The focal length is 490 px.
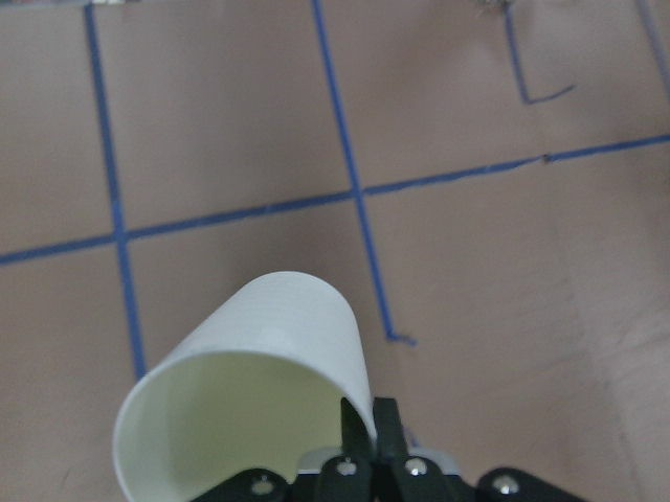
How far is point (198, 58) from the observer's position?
0.49 m

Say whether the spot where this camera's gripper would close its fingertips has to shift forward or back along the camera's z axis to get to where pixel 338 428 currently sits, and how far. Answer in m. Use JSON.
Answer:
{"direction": "forward", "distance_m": 0.023}

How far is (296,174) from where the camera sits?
19.57 inches

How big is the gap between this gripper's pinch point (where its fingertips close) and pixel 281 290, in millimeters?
62

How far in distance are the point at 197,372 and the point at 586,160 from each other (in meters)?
0.56

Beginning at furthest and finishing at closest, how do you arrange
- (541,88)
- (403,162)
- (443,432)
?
(541,88)
(403,162)
(443,432)

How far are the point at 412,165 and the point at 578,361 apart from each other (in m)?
0.29

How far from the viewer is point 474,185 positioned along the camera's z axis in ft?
1.79

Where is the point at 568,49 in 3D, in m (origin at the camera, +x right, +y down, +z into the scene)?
(0.292, -0.258, 0.612)

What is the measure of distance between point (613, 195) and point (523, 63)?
19.5 cm

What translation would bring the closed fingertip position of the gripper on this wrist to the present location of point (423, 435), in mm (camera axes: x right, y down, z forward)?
(74, 126, 327)

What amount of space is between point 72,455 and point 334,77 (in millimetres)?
435

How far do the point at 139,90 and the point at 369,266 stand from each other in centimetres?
28.4

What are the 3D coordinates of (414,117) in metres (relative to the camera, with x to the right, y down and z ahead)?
(0.085, -0.151, 0.539)

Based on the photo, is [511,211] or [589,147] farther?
[589,147]

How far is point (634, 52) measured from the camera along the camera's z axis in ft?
2.10

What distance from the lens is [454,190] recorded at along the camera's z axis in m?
0.54

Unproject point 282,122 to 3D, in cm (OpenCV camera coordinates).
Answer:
(-5.7, -13.4, 50.1)

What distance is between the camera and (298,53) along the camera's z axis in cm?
51.5

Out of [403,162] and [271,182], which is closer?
[271,182]

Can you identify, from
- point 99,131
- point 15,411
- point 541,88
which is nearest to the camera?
point 15,411

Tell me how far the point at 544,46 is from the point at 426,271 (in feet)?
1.09

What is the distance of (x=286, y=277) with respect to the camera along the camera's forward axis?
0.669ft

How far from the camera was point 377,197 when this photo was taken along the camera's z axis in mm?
516

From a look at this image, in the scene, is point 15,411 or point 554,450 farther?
point 554,450

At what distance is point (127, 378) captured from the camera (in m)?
0.42

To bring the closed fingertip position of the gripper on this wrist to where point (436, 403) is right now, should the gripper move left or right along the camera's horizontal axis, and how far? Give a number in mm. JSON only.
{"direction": "right", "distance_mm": 88}
